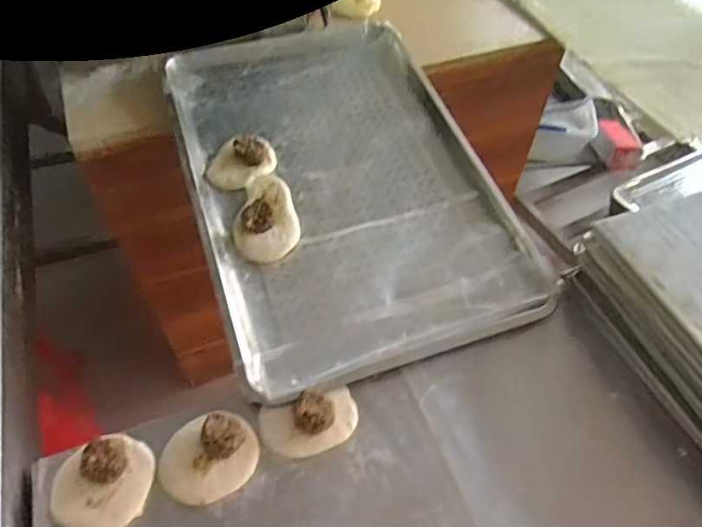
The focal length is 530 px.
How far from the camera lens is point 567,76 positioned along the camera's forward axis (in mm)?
1662

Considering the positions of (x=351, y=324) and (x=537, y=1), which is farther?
(x=537, y=1)

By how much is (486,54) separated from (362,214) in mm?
508

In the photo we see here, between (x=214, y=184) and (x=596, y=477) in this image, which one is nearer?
(x=596, y=477)

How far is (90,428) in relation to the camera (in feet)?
3.77

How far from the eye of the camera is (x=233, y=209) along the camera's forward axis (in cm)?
71.1

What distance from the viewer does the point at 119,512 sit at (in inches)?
19.02

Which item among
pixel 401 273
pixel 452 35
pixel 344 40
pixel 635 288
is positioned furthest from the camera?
pixel 452 35

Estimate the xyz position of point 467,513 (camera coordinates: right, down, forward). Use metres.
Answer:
(0.112, 0.238, 0.501)

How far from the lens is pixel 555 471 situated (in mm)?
542

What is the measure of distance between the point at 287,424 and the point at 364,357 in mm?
110

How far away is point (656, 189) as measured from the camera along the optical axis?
1.54 m

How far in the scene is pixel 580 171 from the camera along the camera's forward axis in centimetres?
167.1

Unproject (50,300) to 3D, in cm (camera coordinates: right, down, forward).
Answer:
(-81.0, 10.0, 142.7)

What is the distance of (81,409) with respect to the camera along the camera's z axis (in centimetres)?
113.5

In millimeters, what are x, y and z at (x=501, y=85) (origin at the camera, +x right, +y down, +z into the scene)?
(299, -353, 1050)

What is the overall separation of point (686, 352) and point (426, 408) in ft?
0.88

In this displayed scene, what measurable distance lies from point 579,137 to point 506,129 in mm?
626

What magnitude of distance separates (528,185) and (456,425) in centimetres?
138.6

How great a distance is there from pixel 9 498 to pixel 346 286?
1.299 feet

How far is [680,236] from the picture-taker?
60.6 cm

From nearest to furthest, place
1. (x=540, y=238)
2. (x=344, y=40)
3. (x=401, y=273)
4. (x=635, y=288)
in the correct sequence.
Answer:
(x=635, y=288) < (x=401, y=273) < (x=344, y=40) < (x=540, y=238)

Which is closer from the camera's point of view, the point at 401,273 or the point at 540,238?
the point at 401,273
